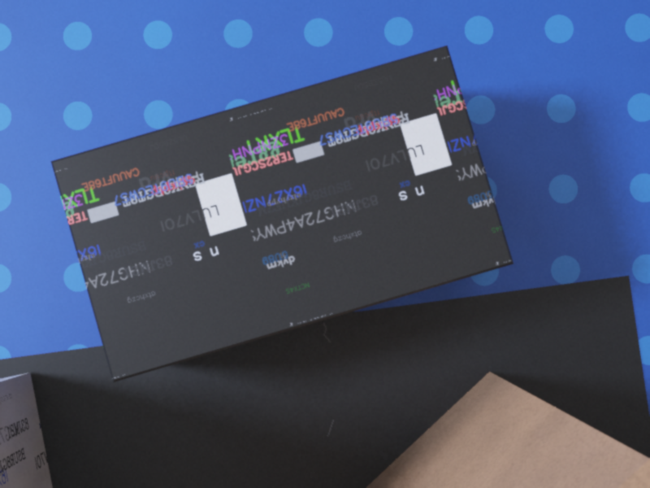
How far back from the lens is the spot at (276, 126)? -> about 0.281 m
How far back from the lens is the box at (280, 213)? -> about 0.280 m
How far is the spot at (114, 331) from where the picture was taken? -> about 0.278 m
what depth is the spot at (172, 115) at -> about 0.349 m
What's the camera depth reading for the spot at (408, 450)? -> about 0.340 m
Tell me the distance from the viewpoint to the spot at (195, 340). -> about 0.278 m
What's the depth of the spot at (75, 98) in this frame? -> about 0.349 m
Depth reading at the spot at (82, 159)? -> about 0.281 m
